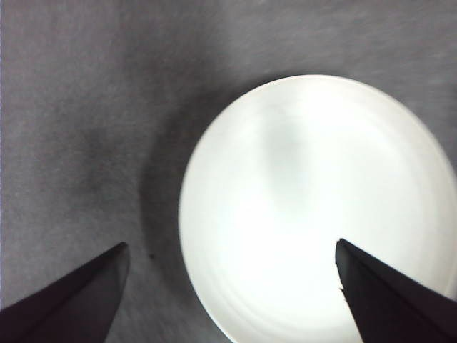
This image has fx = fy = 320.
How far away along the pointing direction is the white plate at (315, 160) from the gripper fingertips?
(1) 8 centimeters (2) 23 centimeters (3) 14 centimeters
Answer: (3) 14 centimeters
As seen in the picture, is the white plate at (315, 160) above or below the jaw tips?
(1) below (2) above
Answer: (2) above
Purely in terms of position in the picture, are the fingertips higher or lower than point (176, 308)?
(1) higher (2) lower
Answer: (1) higher
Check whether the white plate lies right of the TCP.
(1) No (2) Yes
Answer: (2) Yes
